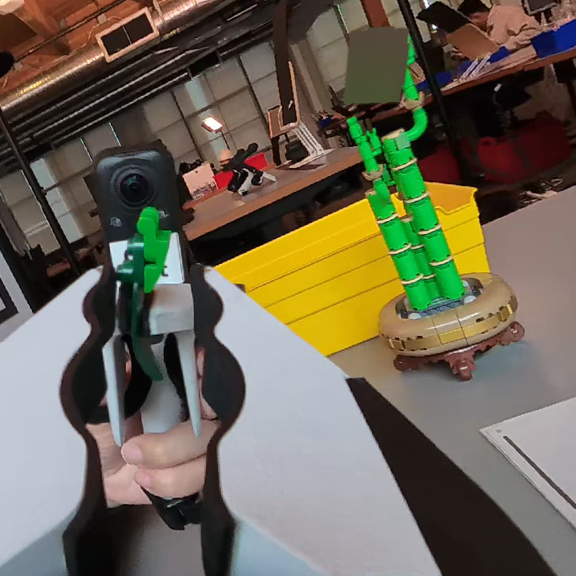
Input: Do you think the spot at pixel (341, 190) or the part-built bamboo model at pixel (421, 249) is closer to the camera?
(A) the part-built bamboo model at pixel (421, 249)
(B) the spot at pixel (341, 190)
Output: (A)
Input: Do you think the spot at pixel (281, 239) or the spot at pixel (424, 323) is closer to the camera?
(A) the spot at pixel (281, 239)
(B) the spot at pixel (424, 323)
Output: (B)
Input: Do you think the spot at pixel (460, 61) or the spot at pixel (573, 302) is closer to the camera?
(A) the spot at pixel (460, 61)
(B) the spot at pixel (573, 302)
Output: (B)
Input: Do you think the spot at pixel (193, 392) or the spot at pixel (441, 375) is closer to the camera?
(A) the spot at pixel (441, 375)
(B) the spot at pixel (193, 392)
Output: (B)
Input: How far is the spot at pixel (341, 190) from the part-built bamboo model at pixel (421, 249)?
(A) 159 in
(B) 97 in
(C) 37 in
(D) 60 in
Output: (D)
